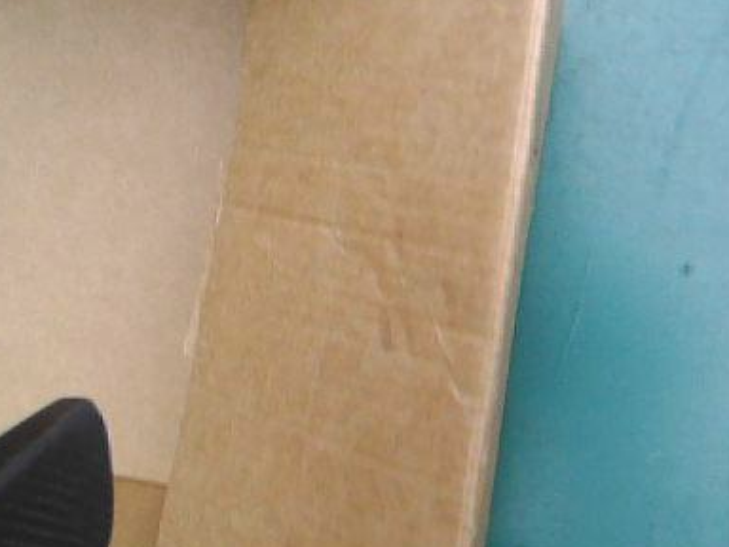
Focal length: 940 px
[request] Point (59,350) is how far from the camera?
[reply] The photo places point (59,350) at a depth of 335 millimeters.
[request] Give me the depth of point (557,253).
[reply] Seen from the camera, point (557,253) lies at a depth of 299 millimeters.
[request] Give me the range from the camera to point (54,321).
[reply] Measured from the camera, point (54,321) is 335 millimeters away.
[request] how far is it point (54,321) to point (511,92)
[reply] distance from point (54,321) to point (511,92) is roughly 206 millimeters
[request] i need the depth for point (511,92)
[reply] Point (511,92) is at a depth of 192 millimeters.
[request] How far do you reckon point (652,196) is from point (557,253)?
[reply] The distance from point (652,196) to point (557,253) is 35 millimeters.
[request] Find the distance between point (171,396) and the camera.
[reply] The distance between the camera and point (171,396) comes out to 328 millimeters.
[request] i need the depth for point (652,196)
[reply] Measured from the camera, point (652,196) is 292 millimeters away.
